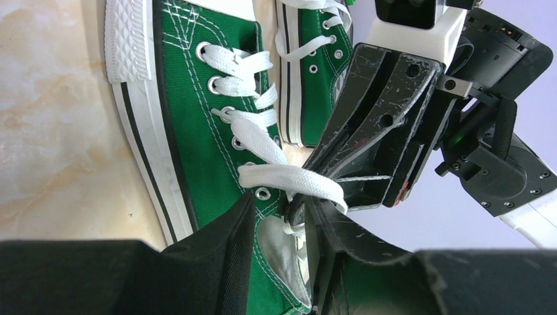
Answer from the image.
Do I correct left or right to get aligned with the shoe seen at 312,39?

right

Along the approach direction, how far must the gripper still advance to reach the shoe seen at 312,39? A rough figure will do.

0.20 m.

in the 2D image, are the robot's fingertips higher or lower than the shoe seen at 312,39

Lower.

